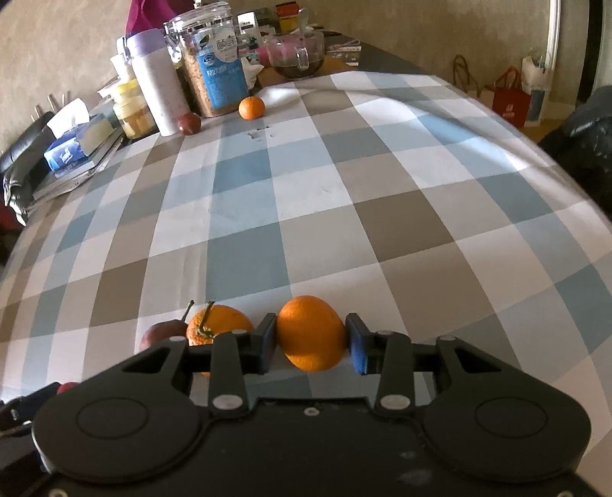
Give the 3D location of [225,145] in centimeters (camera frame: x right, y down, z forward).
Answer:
(-11.2, -13.4, 33.4)

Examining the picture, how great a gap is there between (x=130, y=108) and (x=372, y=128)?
1.365ft

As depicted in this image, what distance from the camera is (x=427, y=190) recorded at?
233mm

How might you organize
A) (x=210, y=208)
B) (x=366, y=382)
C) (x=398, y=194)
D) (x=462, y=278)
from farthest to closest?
(x=210, y=208) > (x=398, y=194) > (x=462, y=278) > (x=366, y=382)

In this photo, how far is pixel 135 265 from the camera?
0.744 feet

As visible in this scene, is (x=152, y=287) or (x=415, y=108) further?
(x=415, y=108)

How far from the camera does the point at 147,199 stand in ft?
0.953

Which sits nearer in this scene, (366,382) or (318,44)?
(366,382)

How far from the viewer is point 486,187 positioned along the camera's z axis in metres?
0.227

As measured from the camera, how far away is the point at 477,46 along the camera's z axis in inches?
48.79

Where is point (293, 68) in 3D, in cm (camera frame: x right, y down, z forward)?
(-3.1, -28.8, 38.4)

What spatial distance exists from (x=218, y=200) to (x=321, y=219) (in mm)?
108

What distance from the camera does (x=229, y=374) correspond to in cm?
6.6

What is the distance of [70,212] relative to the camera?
322 millimetres

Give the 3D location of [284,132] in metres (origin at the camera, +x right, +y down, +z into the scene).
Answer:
(-0.035, -0.147, 0.332)

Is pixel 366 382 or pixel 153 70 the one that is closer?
pixel 366 382

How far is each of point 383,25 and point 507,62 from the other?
989 mm

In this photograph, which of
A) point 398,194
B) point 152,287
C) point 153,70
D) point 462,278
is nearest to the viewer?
point 462,278

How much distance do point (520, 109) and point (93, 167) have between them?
232.5 cm

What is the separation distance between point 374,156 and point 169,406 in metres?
0.274

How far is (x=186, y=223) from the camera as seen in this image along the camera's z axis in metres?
0.250

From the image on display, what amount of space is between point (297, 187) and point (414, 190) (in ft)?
0.346

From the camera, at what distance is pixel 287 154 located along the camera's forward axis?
0.972 feet
